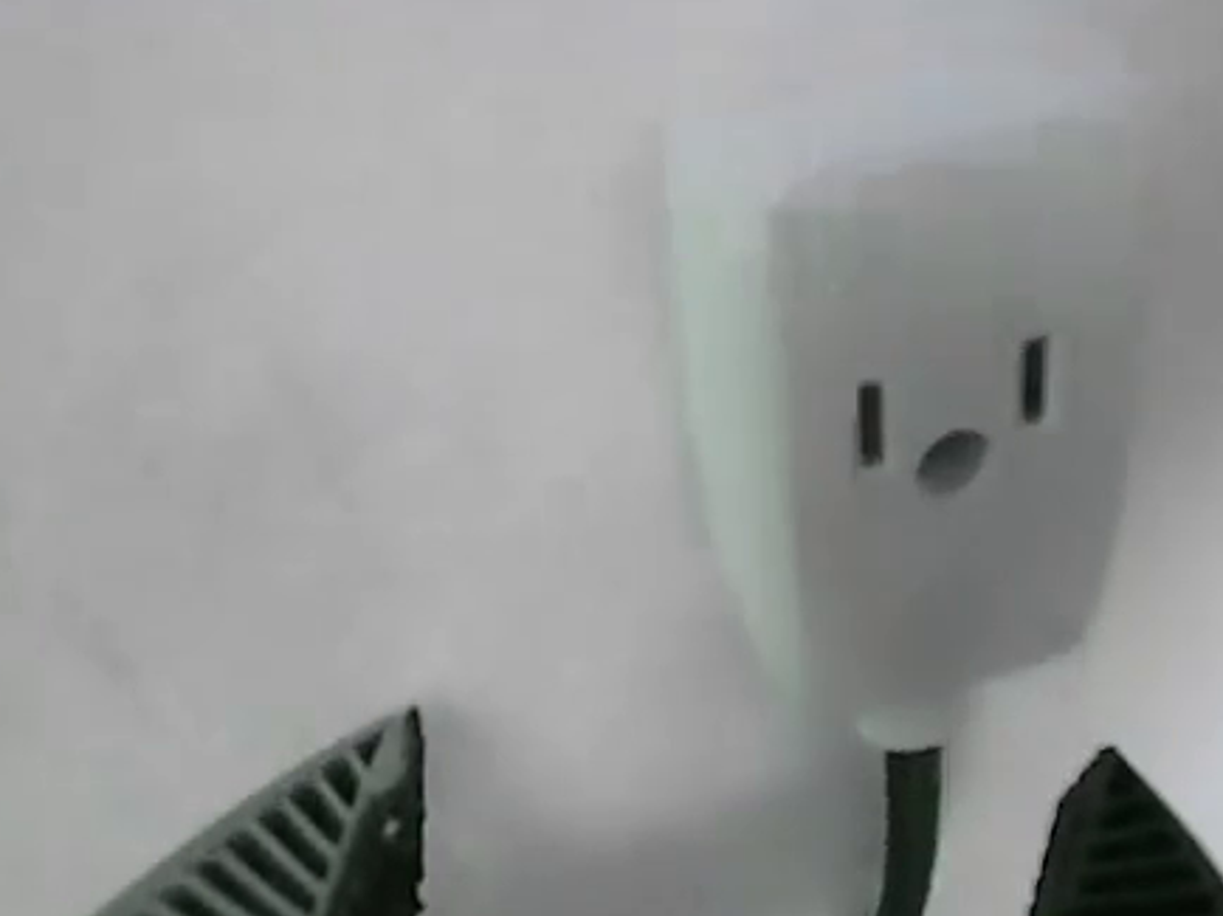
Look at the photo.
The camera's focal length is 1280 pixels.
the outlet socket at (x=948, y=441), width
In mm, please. Best guess: 40 mm.
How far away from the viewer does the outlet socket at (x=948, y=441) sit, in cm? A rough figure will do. I'd say 12 cm.
